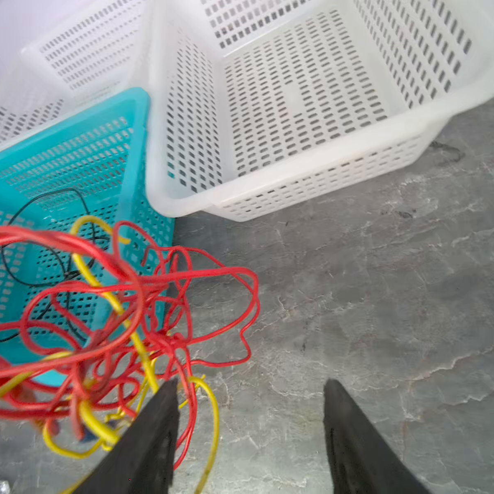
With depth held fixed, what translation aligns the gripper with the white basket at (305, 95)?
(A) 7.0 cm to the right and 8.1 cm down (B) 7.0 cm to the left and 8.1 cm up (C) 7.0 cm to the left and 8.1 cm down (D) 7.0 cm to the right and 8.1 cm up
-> D
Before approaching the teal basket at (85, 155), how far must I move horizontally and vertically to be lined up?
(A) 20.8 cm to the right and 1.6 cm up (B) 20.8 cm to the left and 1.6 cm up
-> B
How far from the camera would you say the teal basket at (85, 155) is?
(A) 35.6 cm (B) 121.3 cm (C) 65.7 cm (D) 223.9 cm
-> A
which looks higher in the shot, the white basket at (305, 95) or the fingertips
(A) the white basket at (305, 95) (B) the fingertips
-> A
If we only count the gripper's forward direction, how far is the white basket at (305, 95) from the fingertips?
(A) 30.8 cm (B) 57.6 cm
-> A
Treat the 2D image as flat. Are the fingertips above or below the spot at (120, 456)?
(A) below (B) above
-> B
